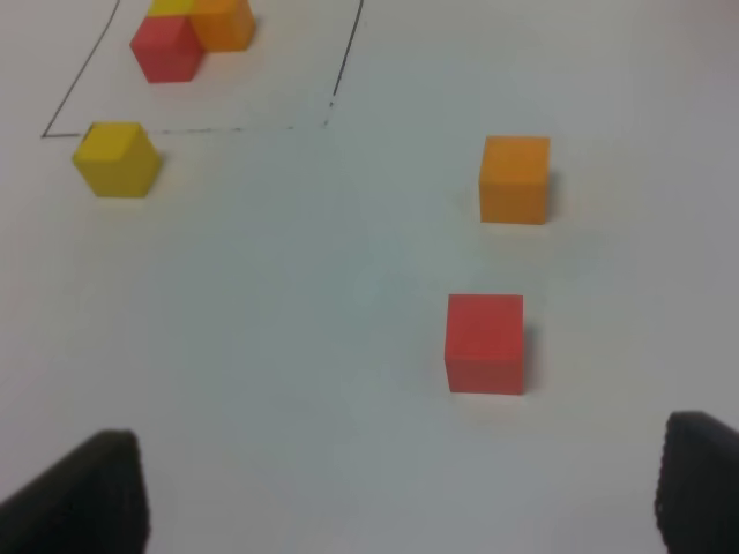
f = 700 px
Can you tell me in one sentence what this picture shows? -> Several red, orange and yellow cubes sit on a pale surface with thin dark lines marked on it, with two dark gripper fingers at the bottom corners.
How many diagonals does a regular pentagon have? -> A regular pentagon has five diagonals.
If I drew a straight line from the orange cube located at (x=516, y=178) to the yellow cube located at (x=117, y=157), how long would it be? Answer in a sentence. -> The vector from the orange cube located at (x=516, y=178) to the yellow cube located at (x=117, y=157) has a length of 278 mm.
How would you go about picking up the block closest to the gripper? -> Grip opposite sides gently, then lift straight up.
Ranking the red cube located at (x=485, y=342) and the orange cube located at (x=516, y=178) by distance from the camera, which comes out farther? Answer in a sentence. -> In this photo, of the red cube located at (x=485, y=342) and the orange cube located at (x=516, y=178), the more distant one is the orange cube.
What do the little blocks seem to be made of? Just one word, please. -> Plastic
Where along the depth axis is point (x=296, y=252), counting from the camera? Answer in a sentence. -> The distance from the camera to point (x=296, y=252) comes out to 474 mm.
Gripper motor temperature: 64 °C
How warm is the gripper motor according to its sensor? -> The gripper motor is at 64 °C.
From where the camera stands, is the point located at (x=271, y=87) or the yellow cube located at (x=117, y=157) closer? Answer in a sentence. -> Of the point located at (x=271, y=87) and the yellow cube located at (x=117, y=157), the camera is closer to the yellow cube.
